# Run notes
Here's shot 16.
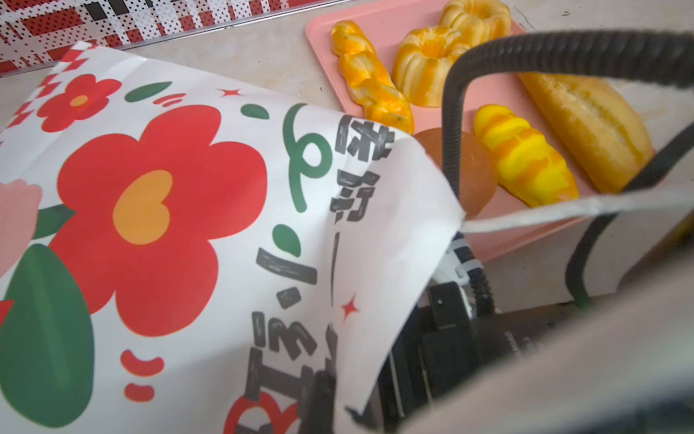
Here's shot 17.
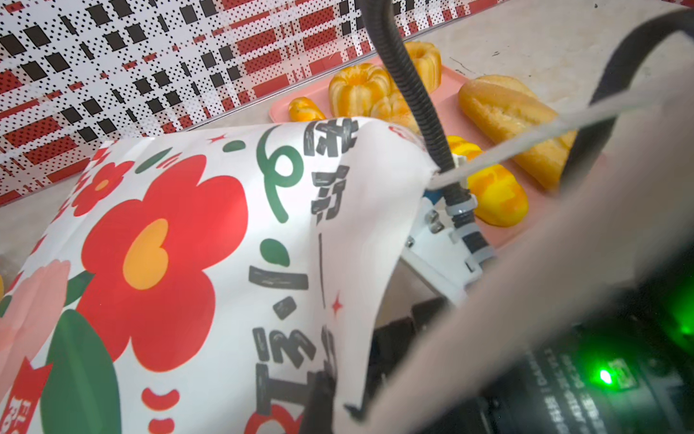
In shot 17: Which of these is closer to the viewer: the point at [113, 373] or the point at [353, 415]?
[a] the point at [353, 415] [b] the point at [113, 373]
a
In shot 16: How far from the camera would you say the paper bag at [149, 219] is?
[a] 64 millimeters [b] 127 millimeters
b
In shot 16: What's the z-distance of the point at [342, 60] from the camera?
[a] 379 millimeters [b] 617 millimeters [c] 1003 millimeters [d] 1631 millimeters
a
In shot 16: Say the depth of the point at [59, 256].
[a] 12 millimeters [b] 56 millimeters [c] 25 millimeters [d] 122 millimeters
d
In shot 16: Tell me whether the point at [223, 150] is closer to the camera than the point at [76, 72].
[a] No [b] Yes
b
